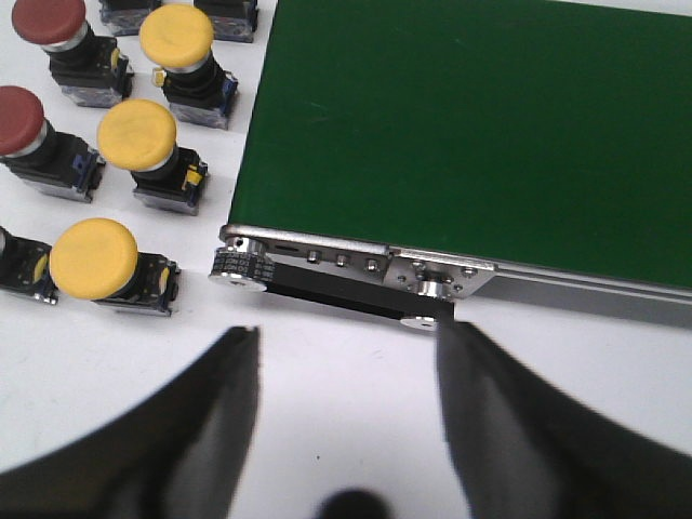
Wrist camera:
Out of the spot at pixel (x=560, y=197) and the spot at pixel (x=657, y=341), which one is the farther away?

Seen from the camera, of the spot at pixel (x=560, y=197) and the spot at pixel (x=657, y=341) the further one is the spot at pixel (x=657, y=341).

Out of the spot at pixel (x=292, y=422) and the spot at pixel (x=452, y=241), which one is the farther away?

Seen from the camera, of the spot at pixel (x=292, y=422) and the spot at pixel (x=452, y=241) the further one is the spot at pixel (x=292, y=422).

How far does the spot at pixel (x=646, y=64) lie from the point of view of this shot?

Looking through the camera, the spot at pixel (x=646, y=64) is about 10.8 inches away.

How far apart are the spot at pixel (x=657, y=341) and the spot at pixel (x=49, y=293) in real space, point to point?

The distance from the spot at pixel (x=657, y=341) to the spot at pixel (x=49, y=293) is 13.5 inches.

the depth at the spot at pixel (x=49, y=293)?

From the lens, the spot at pixel (x=49, y=293) is about 11.8 inches away.

Depth estimate for the spot at pixel (x=545, y=81), please.

The spot at pixel (x=545, y=81) appears at a camera distance of 10.7 inches.

